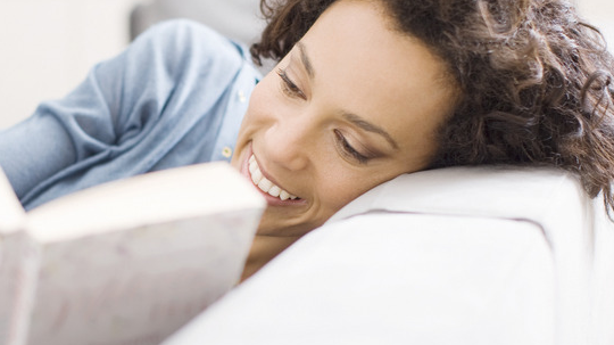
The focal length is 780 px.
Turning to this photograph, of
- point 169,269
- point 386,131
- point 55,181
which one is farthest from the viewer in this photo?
point 55,181

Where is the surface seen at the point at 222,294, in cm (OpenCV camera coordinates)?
(-6, 8, 54)

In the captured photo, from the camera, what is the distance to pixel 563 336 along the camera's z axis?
60 centimetres

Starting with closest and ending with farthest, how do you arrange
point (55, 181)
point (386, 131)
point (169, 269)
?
point (169, 269) → point (386, 131) → point (55, 181)

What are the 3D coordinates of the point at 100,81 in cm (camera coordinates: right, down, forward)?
(-31, -13, 114)

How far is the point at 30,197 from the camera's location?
105 centimetres

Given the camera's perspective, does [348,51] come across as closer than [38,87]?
Yes

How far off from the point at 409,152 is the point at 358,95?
0.09m

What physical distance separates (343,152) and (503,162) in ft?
0.56

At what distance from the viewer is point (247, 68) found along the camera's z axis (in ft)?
4.01

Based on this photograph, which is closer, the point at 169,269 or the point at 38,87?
the point at 169,269

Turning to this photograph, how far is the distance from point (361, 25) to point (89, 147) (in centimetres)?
45

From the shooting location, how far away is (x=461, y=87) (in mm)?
845

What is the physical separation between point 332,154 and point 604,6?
1459 mm

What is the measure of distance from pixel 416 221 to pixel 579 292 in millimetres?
171

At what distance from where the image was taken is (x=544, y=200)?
0.65 metres

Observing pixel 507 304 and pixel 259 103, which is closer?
pixel 507 304

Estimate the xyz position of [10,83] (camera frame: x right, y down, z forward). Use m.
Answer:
(-1.08, -0.32, 2.79)

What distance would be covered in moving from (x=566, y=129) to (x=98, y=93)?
638 millimetres

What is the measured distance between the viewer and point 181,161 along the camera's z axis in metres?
1.10

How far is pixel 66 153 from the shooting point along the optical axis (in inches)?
42.0

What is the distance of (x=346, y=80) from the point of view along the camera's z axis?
818 mm

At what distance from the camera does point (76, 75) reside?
9.42ft
